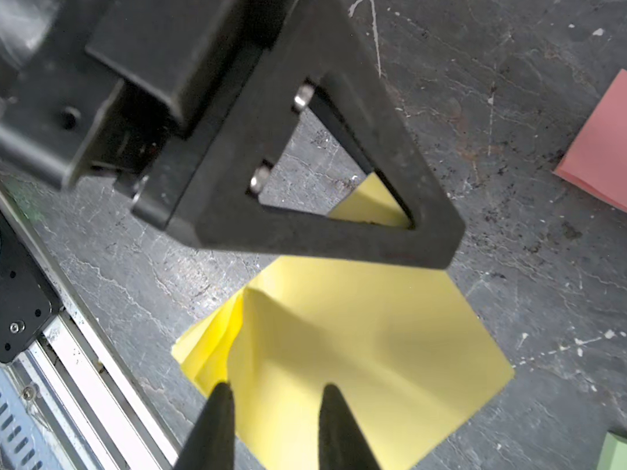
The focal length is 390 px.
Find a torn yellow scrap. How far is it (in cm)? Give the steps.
Pixel: (380, 331)
Edge pixels: (246, 444), (446, 274)
Size in pixels = √((446 − 246)² + (444 − 274)²) = 262 px
Actual size ≈ 7.9 cm
Depth = focal length × actual size ÷ size in pixels = 390 × 7.9 ÷ 262 = 11.8 cm
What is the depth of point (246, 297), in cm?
11.9
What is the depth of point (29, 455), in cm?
32.6
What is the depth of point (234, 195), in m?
0.091
